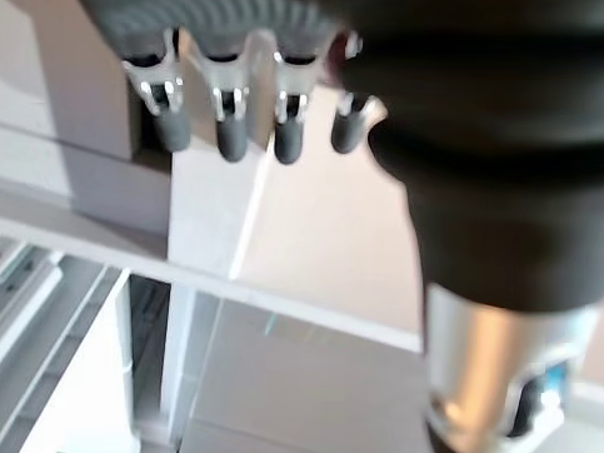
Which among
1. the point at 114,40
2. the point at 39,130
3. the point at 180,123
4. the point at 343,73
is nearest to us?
the point at 343,73

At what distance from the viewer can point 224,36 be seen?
8.9 centimetres

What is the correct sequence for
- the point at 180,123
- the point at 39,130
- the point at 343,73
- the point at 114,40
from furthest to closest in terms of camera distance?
the point at 39,130, the point at 180,123, the point at 114,40, the point at 343,73

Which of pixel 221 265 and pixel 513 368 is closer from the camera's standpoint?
pixel 513 368

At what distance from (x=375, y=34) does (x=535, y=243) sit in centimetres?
3.7

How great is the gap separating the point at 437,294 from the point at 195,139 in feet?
0.43

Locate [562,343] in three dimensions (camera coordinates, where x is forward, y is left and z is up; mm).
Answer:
(67, -43, -20)

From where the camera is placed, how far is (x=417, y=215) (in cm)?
6.9

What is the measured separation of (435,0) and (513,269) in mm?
39

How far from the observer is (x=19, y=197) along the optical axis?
0.23 meters

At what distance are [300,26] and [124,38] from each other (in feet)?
0.13

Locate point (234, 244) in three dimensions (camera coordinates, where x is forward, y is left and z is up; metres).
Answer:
(0.203, 0.036, -0.010)

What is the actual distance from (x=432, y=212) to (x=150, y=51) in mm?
80

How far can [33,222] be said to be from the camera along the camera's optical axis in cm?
21.7

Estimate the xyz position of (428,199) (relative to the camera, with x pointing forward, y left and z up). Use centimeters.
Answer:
(6.4, -2.0, 0.4)

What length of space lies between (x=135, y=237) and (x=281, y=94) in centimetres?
14.0

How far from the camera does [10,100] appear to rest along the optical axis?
0.20 meters

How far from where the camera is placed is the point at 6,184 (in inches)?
8.85

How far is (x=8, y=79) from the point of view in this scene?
0.19 meters

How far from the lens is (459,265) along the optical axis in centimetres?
6.7

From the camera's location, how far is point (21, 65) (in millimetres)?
189

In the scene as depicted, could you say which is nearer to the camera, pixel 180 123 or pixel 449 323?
pixel 449 323

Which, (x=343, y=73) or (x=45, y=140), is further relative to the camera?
(x=45, y=140)
